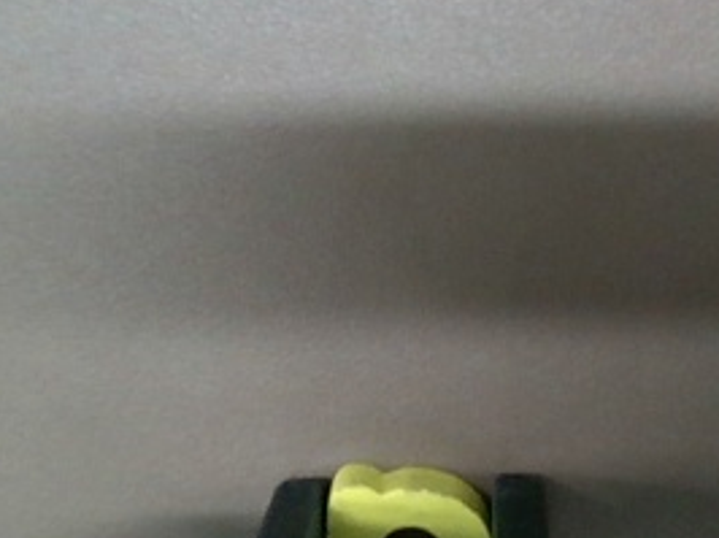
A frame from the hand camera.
### Say whether the spot at 363,447 is located less than 0.2 m from the camera that shot this.
yes

### please estimate depth for the spot at 166,431
No need to be exact.
Looks like 0.16 m.

### I want to know how far the spot at 98,409 is from the camera. No need to be exact.
It's roughly 0.16 m from the lens.

### How far from the camera would you say the spot at 17,512 is? No need to be exact.
0.17 m, roughly.

### How far off is the spot at 701,320 from the spot at 98,409? No need to be exact.
Around 0.09 m.

